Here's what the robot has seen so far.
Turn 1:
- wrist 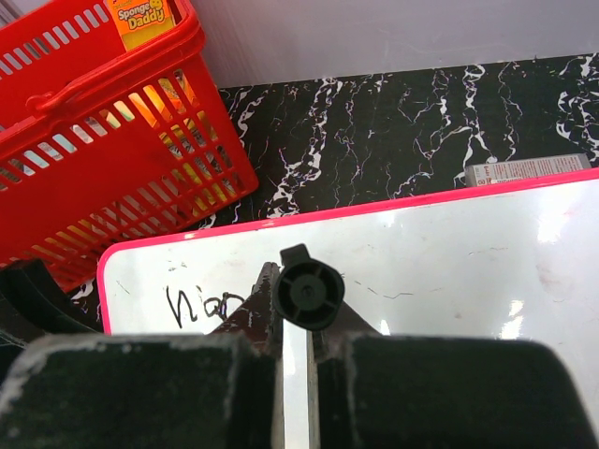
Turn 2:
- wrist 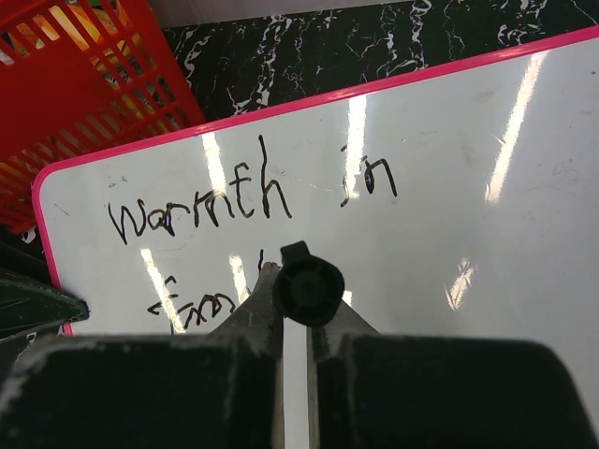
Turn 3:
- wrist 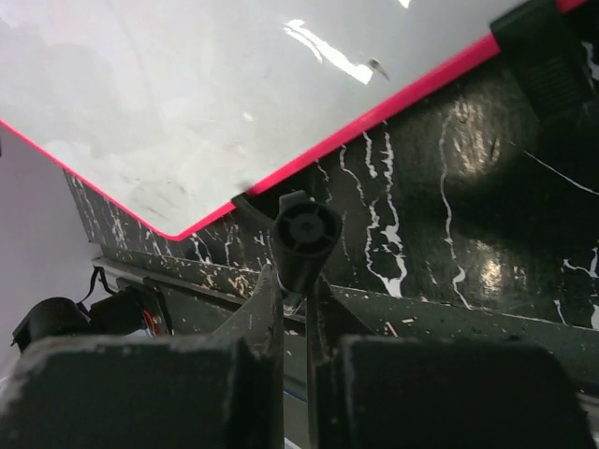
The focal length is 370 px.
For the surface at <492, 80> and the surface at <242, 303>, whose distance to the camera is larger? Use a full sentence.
Between the surface at <242, 303> and the surface at <492, 80>, the one that lies farther from the camera is the surface at <492, 80>.
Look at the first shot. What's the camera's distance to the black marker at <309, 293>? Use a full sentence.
From the lens, the black marker at <309, 293> is about 0.081 m away.
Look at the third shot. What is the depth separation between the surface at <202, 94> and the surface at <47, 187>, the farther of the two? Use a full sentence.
With the surface at <202, 94> set to zero depth, the surface at <47, 187> sits at 0.542 m.
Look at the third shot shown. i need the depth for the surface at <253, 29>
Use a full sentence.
In camera coordinates, the surface at <253, 29> has a depth of 0.122 m.
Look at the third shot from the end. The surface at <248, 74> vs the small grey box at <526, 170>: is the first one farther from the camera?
Yes.
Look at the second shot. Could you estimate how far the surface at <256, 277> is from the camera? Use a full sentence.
The distance between the lens and the surface at <256, 277> is 0.233 m.
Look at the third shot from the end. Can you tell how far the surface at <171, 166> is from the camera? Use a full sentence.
In camera coordinates, the surface at <171, 166> has a depth of 0.411 m.
